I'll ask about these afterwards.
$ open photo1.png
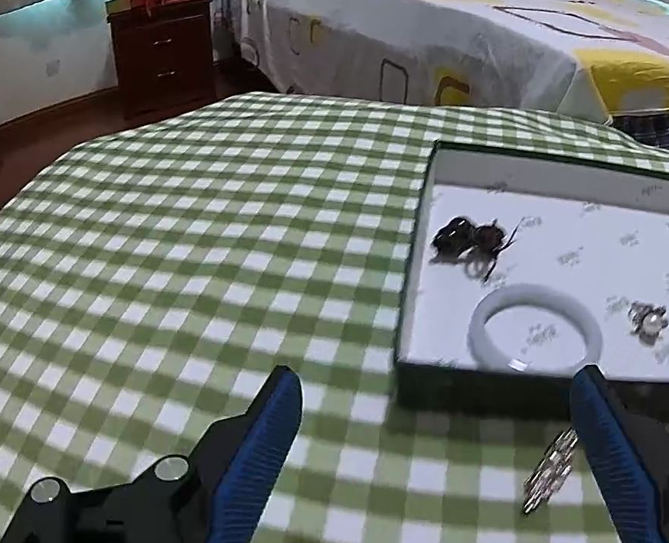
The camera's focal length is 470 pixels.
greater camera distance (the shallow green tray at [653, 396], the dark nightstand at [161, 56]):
The dark nightstand.
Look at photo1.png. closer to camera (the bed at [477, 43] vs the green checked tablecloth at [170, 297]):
The green checked tablecloth.
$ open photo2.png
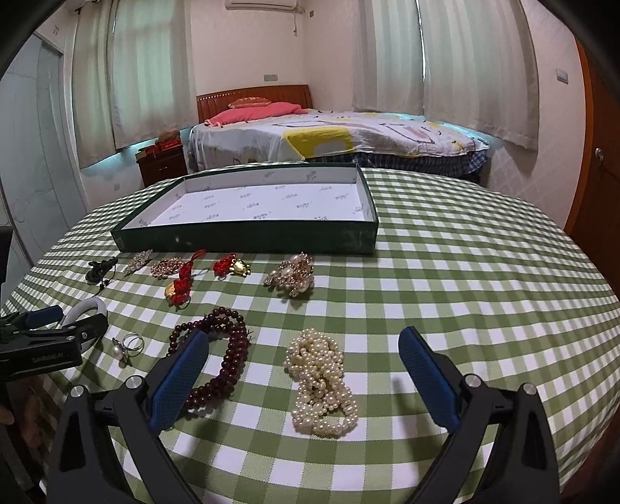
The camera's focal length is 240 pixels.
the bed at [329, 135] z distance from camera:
58.5 centimeters.
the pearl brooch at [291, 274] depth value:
17.3 centimeters.
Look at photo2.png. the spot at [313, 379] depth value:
11.4 centimeters.
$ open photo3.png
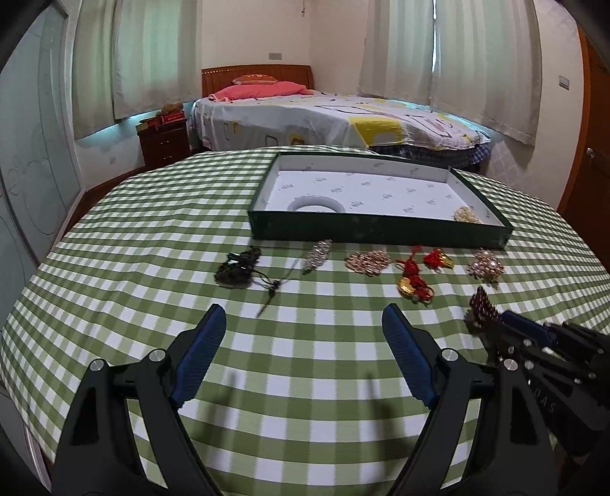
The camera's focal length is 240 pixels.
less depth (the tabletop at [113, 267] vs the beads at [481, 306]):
The beads.
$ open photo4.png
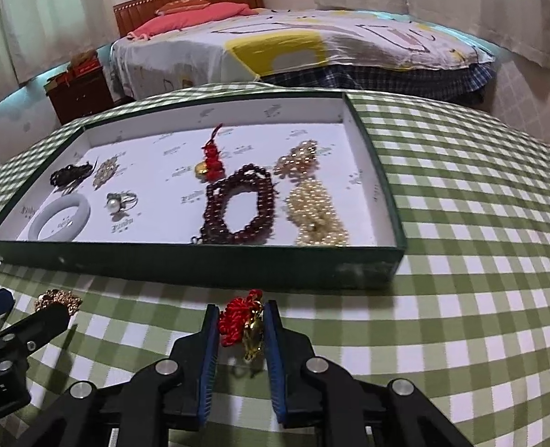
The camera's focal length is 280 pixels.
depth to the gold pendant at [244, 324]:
10.6 centimeters.
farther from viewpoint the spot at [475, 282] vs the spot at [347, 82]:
The spot at [347, 82].
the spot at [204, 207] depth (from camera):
19.7 centimeters.
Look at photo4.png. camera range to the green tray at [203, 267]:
13.5 centimeters.
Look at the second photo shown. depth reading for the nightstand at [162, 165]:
172.9 centimeters.
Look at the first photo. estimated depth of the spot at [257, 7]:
148.7 centimeters.
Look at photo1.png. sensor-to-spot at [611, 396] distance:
8.7 centimeters.
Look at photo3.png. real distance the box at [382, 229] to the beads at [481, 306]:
12.1 centimeters.
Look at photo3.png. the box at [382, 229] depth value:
22.3 centimeters.
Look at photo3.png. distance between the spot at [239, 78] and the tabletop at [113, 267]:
234.3 centimeters.
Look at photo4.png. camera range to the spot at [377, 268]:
12.6 centimeters.
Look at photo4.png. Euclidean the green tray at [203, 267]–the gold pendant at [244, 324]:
4.2 centimeters.
